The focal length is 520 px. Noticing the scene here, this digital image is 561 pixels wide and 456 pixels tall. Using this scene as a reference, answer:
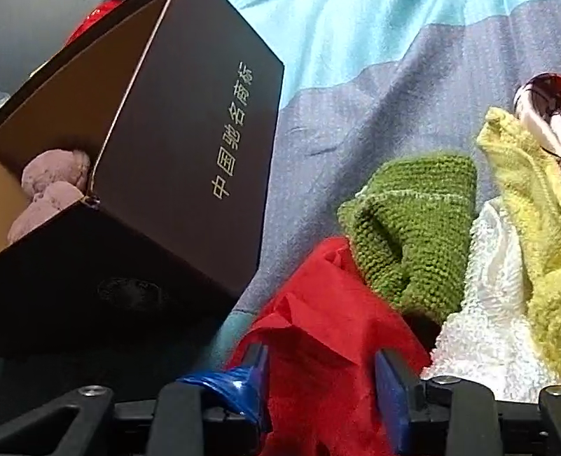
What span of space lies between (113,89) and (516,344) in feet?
1.280

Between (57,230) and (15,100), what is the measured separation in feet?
0.969

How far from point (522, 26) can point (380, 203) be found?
150 mm

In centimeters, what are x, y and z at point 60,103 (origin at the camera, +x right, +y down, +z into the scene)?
(-20.4, -11.4, 44.4)

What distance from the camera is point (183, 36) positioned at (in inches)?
11.22

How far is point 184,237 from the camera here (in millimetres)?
249

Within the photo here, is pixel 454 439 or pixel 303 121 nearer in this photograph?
pixel 454 439

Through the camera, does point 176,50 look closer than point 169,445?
No

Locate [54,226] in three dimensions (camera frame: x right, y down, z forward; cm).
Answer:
(-10.2, -0.1, 22.2)

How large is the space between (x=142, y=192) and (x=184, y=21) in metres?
0.120

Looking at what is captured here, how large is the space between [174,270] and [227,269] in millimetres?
33

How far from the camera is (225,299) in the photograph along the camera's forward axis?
0.269 m

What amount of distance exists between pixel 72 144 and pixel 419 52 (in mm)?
345

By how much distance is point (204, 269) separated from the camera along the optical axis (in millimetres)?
255

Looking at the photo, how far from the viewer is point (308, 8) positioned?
40.1 centimetres

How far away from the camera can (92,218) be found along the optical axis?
0.705ft

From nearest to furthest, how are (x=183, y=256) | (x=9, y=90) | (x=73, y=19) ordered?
(x=183, y=256)
(x=73, y=19)
(x=9, y=90)

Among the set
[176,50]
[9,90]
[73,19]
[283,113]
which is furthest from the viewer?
[9,90]

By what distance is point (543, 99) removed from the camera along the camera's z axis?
0.564 ft

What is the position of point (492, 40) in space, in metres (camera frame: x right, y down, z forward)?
(0.117, -0.106, 0.264)

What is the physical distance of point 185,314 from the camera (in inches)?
11.20

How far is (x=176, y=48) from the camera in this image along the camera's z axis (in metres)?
0.277

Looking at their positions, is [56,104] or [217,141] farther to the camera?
[56,104]
